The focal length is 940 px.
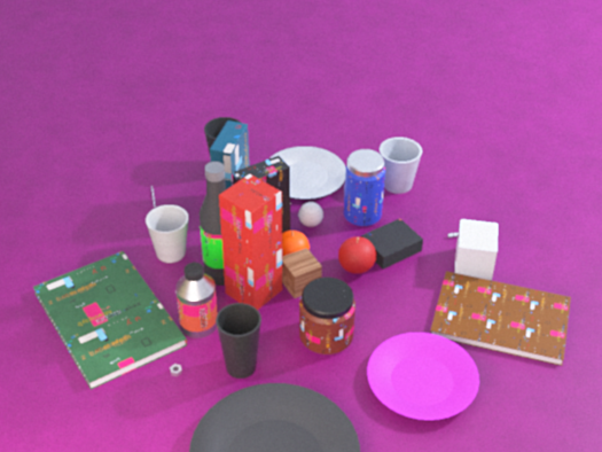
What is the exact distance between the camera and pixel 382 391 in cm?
141.6

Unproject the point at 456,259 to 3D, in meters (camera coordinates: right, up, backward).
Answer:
(0.263, -0.057, -1.593)

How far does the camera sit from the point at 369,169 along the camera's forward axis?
162.8 centimetres

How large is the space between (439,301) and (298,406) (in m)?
0.32

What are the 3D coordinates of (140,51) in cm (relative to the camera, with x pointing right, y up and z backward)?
(-37.2, 40.5, -216.3)

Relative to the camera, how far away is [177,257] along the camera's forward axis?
1635 millimetres

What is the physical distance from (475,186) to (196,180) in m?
0.53

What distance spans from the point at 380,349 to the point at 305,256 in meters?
0.21

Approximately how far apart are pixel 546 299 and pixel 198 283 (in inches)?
22.53

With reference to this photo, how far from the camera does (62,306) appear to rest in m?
1.54

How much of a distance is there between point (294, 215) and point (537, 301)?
0.46 meters

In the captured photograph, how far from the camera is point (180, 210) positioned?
1.63 meters

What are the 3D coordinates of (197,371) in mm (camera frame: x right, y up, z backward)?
(-160, -224, -1460)

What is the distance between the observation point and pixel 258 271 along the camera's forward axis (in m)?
1.50

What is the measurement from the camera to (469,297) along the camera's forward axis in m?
1.56

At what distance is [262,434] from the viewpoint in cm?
136.9

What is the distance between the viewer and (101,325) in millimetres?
1509

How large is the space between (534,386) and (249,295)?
467mm
